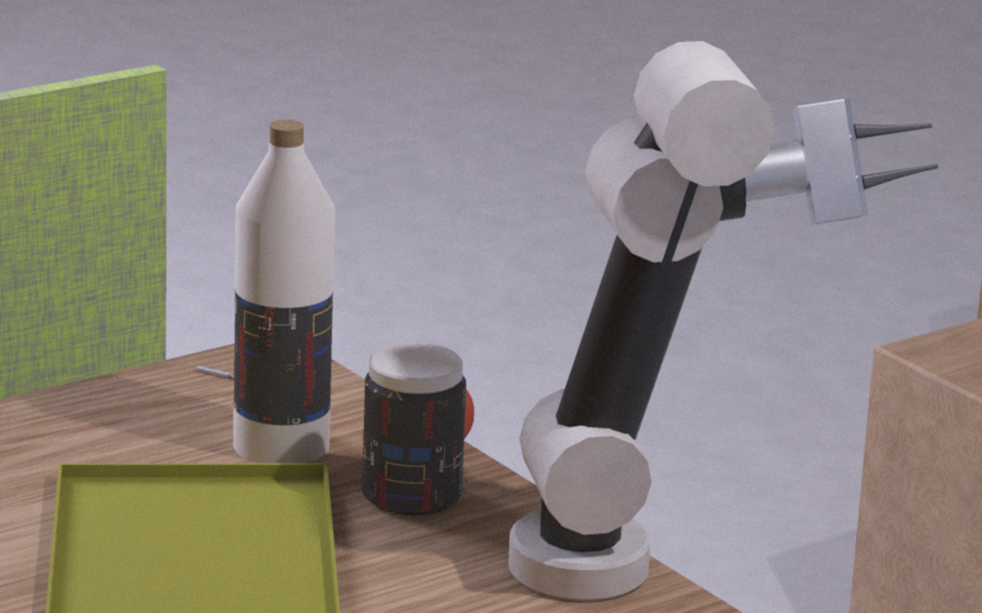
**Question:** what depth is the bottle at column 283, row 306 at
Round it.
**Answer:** 287 cm

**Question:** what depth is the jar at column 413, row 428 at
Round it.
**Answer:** 281 cm

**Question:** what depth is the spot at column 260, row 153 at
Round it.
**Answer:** 567 cm

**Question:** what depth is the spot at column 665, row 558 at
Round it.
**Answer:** 429 cm

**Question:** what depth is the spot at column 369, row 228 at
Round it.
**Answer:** 535 cm

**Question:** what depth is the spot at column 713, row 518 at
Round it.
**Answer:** 440 cm

